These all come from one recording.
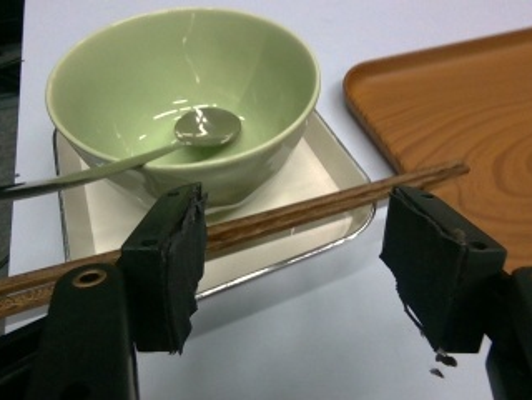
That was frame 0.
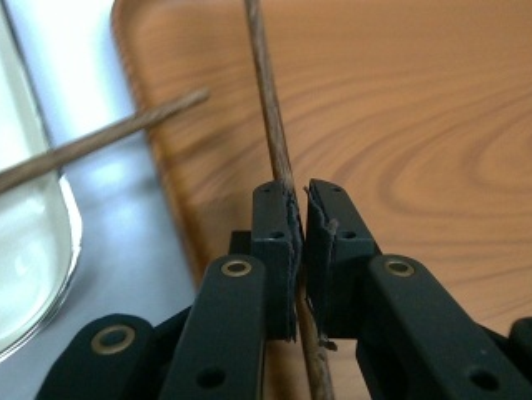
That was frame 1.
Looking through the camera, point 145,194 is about 124 millimetres away.
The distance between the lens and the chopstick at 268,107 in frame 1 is 129 millimetres.
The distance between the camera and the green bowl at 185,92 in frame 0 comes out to 218 millimetres.
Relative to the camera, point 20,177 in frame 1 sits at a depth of 104 millimetres.
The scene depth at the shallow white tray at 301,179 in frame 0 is 210 millimetres.
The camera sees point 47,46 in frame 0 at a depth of 291 millimetres.
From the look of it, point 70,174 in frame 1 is 120 millimetres from the camera.
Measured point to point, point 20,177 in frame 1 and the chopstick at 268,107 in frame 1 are 81 millimetres apart.
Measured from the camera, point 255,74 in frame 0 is 209 millimetres away.
